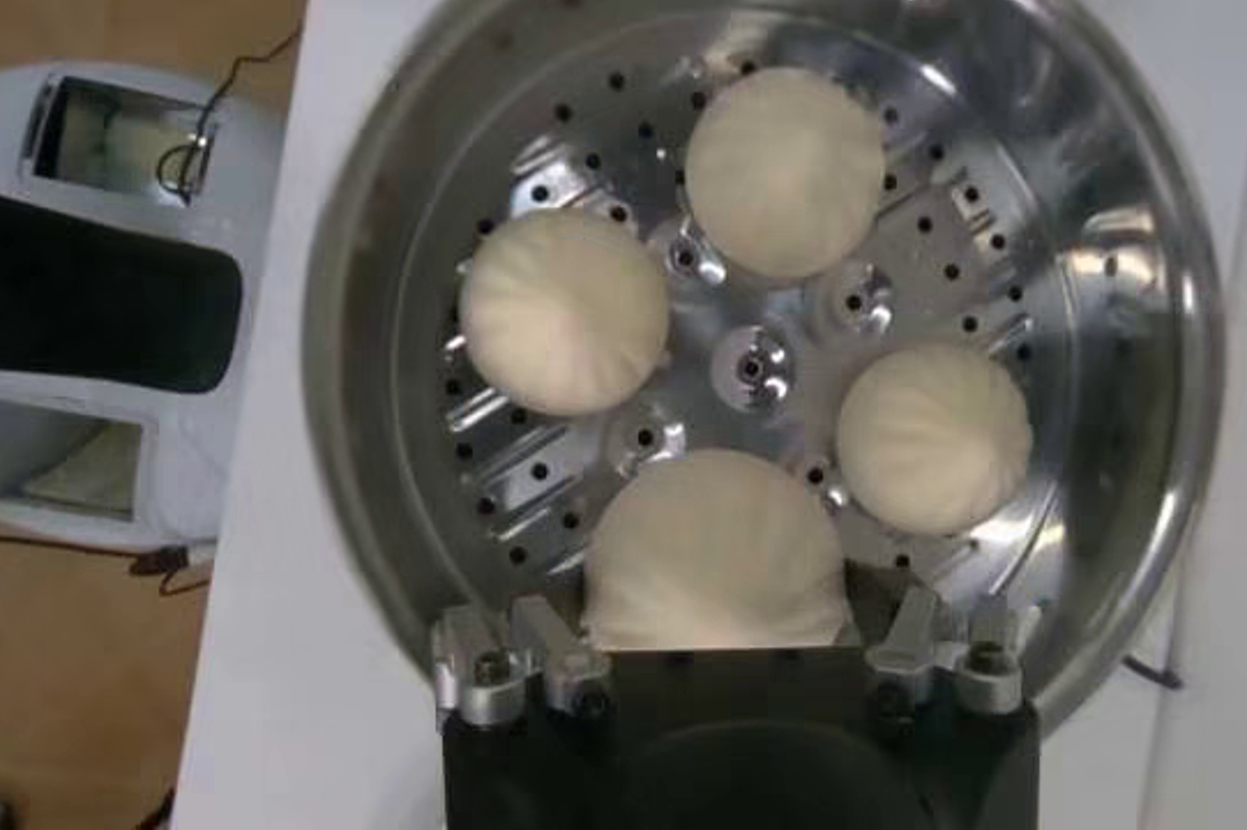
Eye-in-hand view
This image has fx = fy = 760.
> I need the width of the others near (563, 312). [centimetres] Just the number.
7.3
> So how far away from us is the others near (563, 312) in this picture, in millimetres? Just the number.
258
